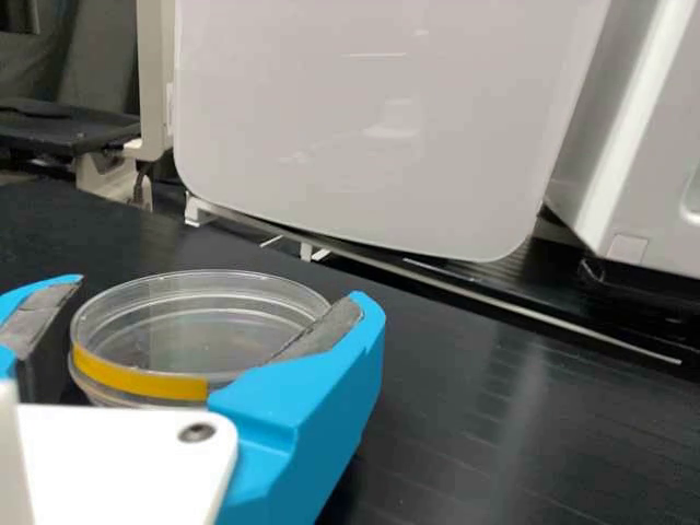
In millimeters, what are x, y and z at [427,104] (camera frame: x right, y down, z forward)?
(47, -96, 301)

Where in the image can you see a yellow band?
(143, 377)

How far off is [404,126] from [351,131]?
35mm

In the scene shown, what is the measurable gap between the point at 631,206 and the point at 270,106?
0.23 meters

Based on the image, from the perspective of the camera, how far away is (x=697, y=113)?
243mm

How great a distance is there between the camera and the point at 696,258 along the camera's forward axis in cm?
26.9

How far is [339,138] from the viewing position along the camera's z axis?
325 mm

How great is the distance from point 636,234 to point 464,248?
100 millimetres

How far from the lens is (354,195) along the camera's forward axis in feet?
1.11

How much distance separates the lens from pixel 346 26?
0.30 metres

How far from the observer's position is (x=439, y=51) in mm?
288

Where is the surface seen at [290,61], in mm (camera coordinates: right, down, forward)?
(-38, -127, 314)

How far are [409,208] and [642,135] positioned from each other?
0.14 meters

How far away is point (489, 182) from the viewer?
1.020 ft

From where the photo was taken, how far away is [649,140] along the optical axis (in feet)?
0.83
